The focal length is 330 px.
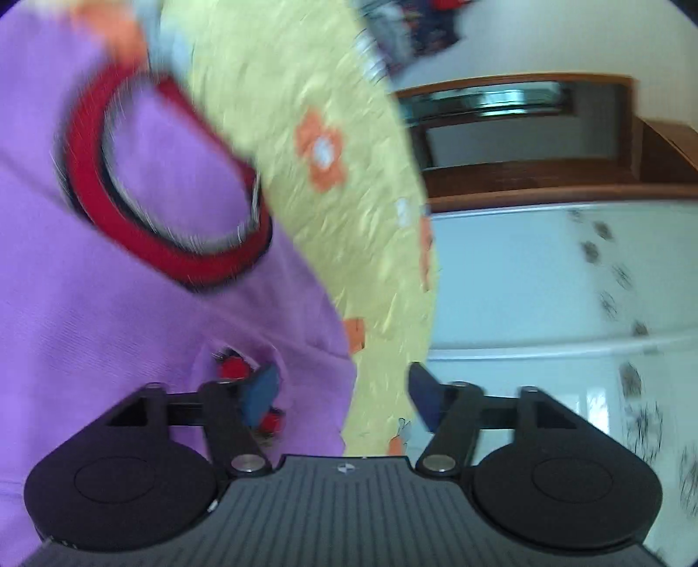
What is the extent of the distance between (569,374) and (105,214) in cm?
97.1

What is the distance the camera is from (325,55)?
1.087 feet

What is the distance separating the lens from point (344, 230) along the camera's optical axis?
0.356 metres

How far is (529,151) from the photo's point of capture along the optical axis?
308.3 cm

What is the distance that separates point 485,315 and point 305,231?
0.849 meters

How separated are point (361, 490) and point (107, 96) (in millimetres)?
193

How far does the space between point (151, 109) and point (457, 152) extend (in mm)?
4052

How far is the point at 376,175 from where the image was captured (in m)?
0.450

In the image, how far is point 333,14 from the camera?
1.164 feet

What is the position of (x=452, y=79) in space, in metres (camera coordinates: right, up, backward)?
(0.743, 1.472, -1.819)

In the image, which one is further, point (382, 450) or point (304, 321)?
point (382, 450)

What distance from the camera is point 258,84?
0.746 ft

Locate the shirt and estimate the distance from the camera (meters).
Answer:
[153,305], 0.146 meters

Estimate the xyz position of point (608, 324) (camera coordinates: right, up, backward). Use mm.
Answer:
(808, -100, -750)

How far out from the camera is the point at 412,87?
195.4 centimetres

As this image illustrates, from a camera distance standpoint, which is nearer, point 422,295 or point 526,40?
point 422,295

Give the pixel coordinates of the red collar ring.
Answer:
[144,196]

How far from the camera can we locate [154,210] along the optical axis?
0.480ft

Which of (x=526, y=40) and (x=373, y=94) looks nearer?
(x=373, y=94)
